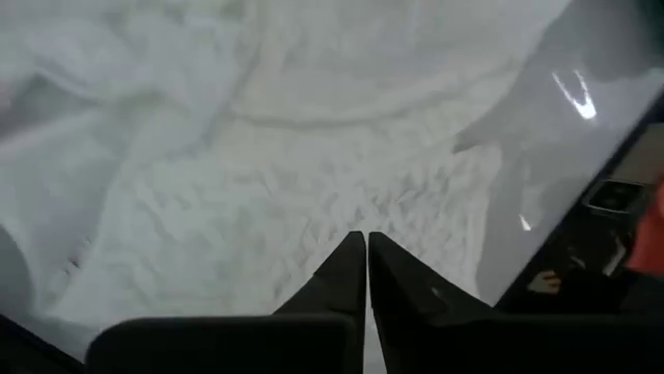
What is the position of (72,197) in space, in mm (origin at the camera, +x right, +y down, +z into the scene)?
(-160, 5, 202)

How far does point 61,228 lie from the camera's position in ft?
0.66

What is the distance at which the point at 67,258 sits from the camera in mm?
205

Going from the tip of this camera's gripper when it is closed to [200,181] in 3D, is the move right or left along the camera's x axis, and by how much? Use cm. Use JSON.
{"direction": "left", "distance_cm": 10.0}

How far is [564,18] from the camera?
1.129ft

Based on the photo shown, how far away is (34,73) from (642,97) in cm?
59.9

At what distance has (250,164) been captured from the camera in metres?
0.24

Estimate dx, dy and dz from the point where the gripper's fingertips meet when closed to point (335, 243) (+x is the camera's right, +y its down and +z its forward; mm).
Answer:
(-10, 24, 163)

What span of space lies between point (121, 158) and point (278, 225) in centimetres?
11.1

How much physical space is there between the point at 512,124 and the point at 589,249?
0.17 metres

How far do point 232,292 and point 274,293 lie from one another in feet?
0.10

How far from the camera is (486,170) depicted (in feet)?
1.07

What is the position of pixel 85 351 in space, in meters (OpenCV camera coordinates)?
(-0.161, 0.104, 0.215)

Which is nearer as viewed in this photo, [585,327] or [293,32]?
[585,327]

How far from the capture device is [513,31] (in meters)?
0.32

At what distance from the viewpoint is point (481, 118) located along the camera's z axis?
317mm

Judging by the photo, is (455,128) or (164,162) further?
(455,128)

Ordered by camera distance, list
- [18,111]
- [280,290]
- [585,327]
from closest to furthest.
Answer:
[585,327]
[18,111]
[280,290]

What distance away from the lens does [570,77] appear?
360 mm

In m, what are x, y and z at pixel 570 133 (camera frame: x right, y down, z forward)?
(0.262, -0.063, 0.371)

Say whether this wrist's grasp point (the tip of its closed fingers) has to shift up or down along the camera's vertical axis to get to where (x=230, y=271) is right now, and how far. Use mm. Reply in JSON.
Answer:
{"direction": "down", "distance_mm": 40}

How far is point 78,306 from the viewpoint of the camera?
211mm

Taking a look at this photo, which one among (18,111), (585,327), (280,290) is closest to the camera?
(585,327)

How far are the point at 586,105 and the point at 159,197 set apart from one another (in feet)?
1.45

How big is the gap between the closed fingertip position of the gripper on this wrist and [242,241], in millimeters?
154

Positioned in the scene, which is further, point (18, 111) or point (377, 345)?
point (377, 345)

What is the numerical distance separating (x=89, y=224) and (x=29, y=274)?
0.04 metres
